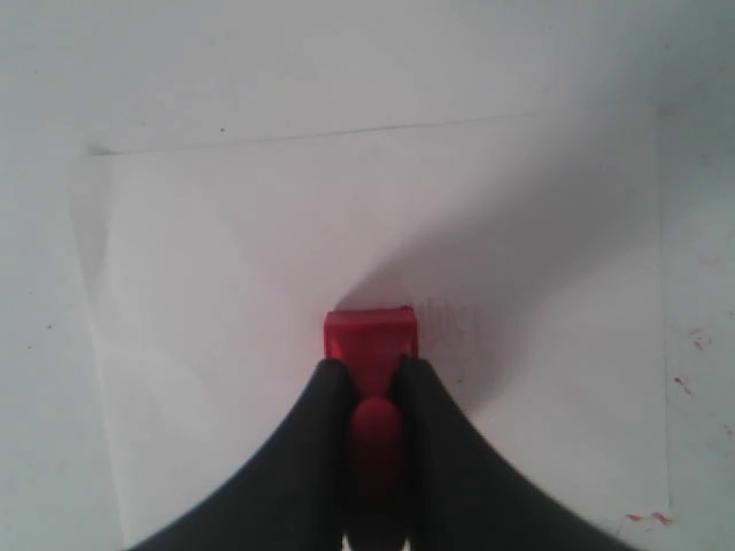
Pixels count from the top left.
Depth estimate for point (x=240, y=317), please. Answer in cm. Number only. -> 12.8
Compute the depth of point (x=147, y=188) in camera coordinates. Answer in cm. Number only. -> 12.4
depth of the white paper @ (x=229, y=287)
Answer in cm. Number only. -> 12.7
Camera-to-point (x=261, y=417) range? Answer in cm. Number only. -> 13.1
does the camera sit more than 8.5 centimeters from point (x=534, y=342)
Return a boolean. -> true
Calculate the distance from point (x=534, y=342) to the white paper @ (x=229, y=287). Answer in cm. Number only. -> 7.0
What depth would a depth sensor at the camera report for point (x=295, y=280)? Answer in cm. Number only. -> 12.6
